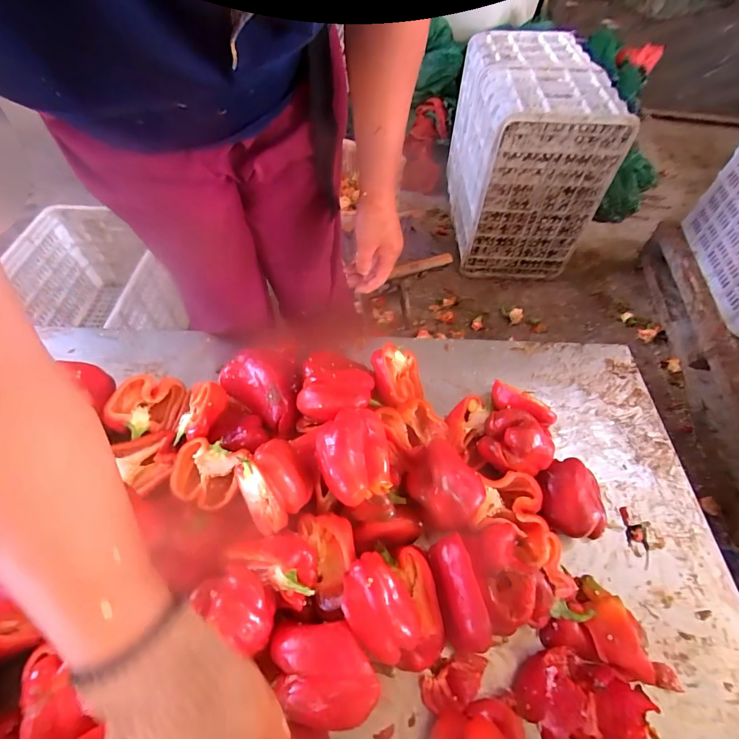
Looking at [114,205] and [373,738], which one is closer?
[373,738]

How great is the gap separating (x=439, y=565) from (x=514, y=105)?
1147 millimetres

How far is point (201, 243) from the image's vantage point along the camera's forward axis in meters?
0.558

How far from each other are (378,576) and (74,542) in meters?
0.278

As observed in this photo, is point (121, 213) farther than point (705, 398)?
No

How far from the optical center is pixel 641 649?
1.449 ft

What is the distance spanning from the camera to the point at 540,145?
1.069m

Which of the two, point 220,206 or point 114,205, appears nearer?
point 114,205

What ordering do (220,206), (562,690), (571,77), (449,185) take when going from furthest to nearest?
(449,185) > (571,77) > (220,206) > (562,690)

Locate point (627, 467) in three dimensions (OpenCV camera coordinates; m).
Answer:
(0.393, 0.150, 0.602)

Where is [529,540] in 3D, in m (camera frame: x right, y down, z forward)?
(0.197, 0.210, 0.484)

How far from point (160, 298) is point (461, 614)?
106.2cm

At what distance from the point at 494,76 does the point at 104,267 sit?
1326 millimetres

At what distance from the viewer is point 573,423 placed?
64.4 centimetres

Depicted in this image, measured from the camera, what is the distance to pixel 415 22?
399 millimetres

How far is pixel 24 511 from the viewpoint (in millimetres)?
217

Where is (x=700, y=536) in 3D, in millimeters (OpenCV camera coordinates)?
(449, 227, 535)

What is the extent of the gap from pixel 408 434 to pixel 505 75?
3.687ft

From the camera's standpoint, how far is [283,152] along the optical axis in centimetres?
48.4

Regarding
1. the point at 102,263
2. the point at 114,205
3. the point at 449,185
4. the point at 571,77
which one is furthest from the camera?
the point at 449,185

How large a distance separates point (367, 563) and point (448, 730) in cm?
16.5

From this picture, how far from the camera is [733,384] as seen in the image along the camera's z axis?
113.5cm

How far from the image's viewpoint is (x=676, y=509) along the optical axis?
560 millimetres
